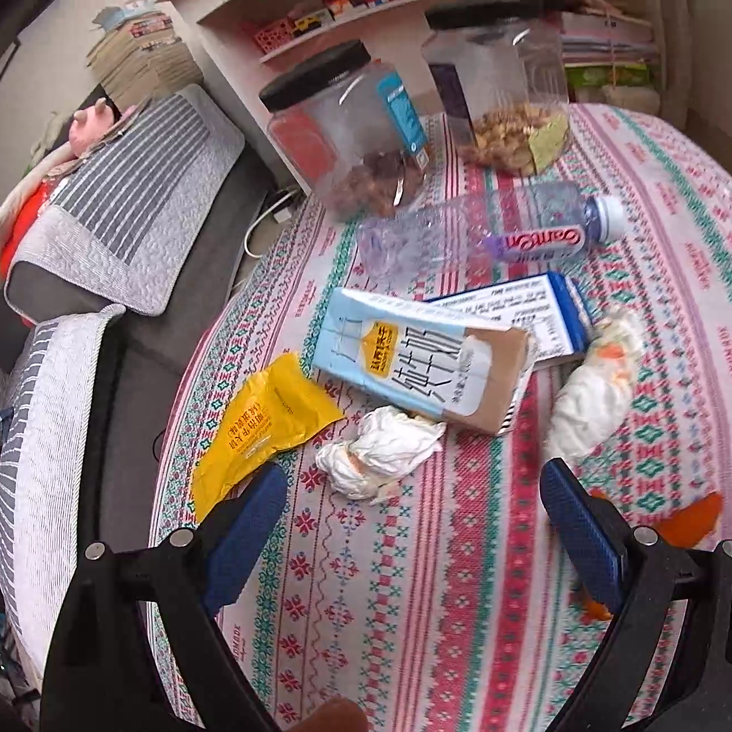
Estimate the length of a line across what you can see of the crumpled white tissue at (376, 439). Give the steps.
Physical size ≈ 3.5 cm
Endpoints: (362, 419), (404, 477)
Size in the image = √((404 − 362)² + (477 − 419)²) = 72 px
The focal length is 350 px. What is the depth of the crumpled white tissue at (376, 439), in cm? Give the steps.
Depth = focal length × physical size ÷ size in the image = 350 × 3.5 ÷ 72 = 17.0 cm
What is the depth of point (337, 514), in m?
0.187
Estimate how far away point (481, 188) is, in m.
0.269
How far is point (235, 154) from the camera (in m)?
0.735
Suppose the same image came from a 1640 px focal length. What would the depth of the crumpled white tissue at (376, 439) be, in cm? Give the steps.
Depth = focal length × physical size ÷ size in the image = 1640 × 3.5 ÷ 72 = 79.7 cm
